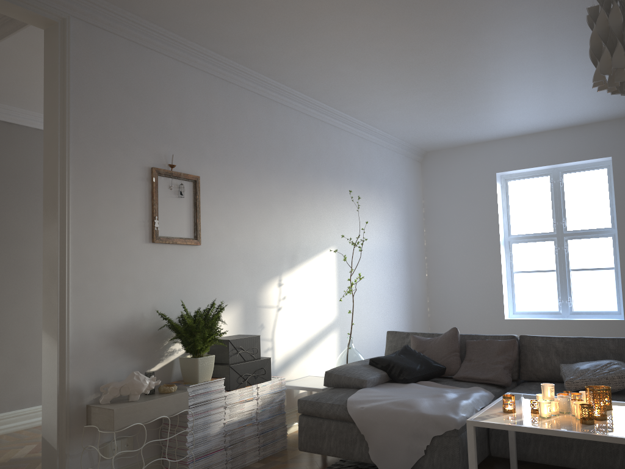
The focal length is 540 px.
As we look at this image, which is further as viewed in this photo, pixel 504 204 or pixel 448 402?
pixel 504 204

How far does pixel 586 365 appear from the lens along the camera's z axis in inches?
134

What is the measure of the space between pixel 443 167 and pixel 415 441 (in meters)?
4.39

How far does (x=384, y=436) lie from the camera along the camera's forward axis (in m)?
3.11

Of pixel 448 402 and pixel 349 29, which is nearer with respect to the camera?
pixel 448 402

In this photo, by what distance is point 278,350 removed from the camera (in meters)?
4.26

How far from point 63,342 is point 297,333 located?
2.06 metres

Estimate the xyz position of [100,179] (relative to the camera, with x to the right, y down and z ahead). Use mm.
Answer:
(-1197, -360, 3053)

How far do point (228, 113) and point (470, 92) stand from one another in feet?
7.10

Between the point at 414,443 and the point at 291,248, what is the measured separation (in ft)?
6.48

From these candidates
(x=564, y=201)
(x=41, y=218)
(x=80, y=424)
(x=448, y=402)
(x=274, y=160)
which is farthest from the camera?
(x=564, y=201)

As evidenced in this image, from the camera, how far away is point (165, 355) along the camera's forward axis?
3.34 m

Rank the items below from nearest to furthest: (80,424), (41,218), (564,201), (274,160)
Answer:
(80,424) → (274,160) → (41,218) → (564,201)

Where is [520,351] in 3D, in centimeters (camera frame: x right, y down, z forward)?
(153, 80, 398)

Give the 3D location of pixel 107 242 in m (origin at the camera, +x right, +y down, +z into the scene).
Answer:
(-1.16, 0.00, 3.06)

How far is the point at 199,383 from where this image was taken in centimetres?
323

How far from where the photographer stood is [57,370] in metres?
2.78

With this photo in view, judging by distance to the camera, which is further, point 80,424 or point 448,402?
point 448,402

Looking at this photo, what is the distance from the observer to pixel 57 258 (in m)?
2.82

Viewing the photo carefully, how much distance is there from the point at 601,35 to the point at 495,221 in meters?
4.85

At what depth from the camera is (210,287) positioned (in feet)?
12.1

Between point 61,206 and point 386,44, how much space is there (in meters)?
2.34

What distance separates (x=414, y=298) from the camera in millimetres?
6470
